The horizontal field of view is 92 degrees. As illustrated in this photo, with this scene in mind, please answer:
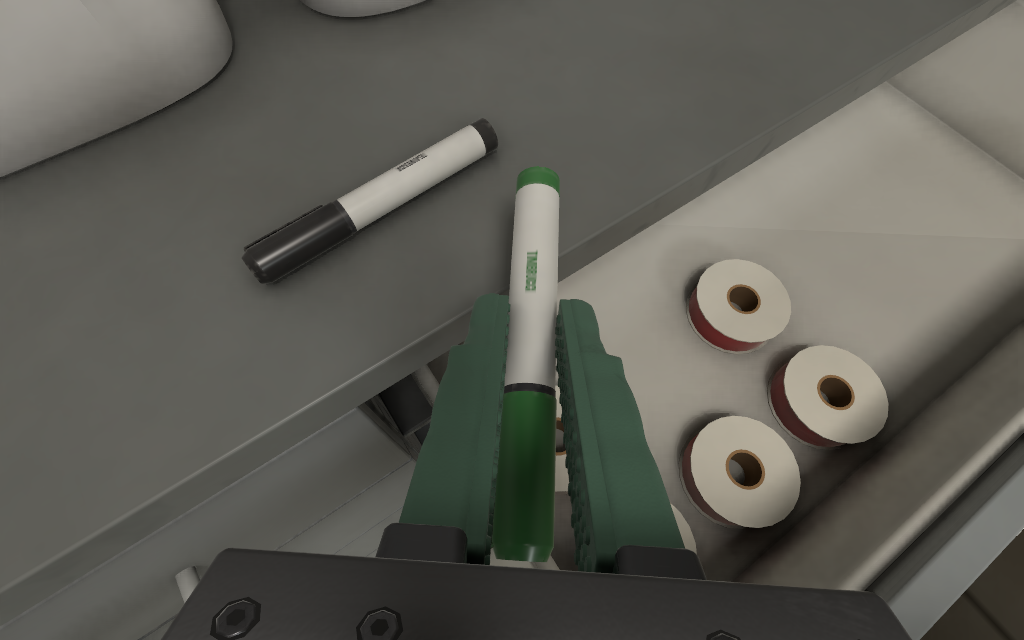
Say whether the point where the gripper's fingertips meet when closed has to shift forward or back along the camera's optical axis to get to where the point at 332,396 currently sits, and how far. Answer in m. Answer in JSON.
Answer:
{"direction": "forward", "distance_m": 0.044}

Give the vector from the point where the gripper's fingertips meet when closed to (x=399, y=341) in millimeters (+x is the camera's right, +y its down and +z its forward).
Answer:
(-57, 10, 52)

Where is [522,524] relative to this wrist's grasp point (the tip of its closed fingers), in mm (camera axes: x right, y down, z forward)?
(-4, 56, -34)

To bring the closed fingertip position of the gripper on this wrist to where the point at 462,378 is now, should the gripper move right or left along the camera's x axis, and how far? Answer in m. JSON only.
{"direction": "left", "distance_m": 0.019}

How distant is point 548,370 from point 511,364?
0.012 meters

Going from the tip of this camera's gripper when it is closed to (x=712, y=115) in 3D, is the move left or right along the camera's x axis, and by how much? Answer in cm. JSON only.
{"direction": "right", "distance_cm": 10.6}

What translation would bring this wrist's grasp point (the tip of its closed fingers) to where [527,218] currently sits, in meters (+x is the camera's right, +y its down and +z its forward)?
(-0.001, -0.036, 0.010)

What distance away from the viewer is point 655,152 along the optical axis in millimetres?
267

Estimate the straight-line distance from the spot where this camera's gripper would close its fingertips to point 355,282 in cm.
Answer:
10.4

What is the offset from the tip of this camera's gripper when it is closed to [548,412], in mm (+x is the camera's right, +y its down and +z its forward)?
(4, 28, -18)

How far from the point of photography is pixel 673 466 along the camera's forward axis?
354mm

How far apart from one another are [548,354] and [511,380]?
1.5cm

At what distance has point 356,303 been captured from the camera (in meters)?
0.228

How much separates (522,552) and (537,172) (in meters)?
0.130

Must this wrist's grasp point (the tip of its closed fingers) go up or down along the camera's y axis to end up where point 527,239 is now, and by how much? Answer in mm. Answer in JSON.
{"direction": "up", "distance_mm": 28}

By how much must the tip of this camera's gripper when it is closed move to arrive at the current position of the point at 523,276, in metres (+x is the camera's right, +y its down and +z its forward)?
(-0.003, -0.015, 0.001)

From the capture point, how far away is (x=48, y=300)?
0.227 meters

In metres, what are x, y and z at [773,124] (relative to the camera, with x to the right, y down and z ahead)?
(0.147, -0.110, 0.276)

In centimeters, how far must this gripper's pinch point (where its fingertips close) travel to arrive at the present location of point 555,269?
2.0

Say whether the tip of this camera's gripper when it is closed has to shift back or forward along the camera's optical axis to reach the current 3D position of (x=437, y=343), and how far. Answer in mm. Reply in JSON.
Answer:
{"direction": "forward", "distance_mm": 65}
